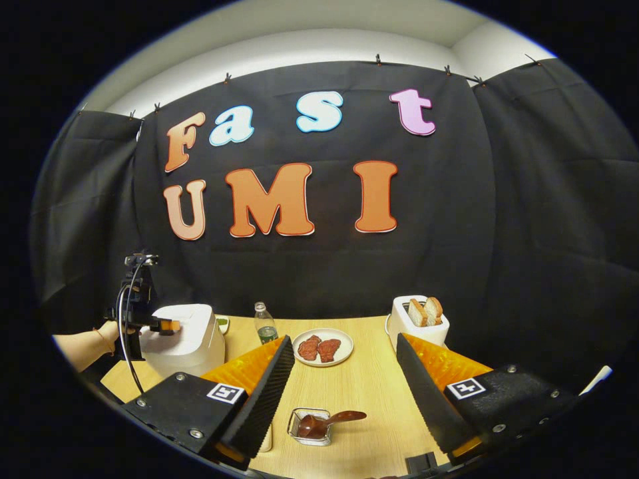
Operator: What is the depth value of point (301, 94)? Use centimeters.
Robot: About 71.5 cm.
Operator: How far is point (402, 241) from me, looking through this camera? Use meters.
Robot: About 0.787 m.
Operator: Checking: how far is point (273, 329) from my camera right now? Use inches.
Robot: About 22.1 in.
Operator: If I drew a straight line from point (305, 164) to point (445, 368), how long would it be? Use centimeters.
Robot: About 80.9 cm.
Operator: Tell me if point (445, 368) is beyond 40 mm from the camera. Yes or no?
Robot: Yes.
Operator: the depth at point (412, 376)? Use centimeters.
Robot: About 9.3 cm.
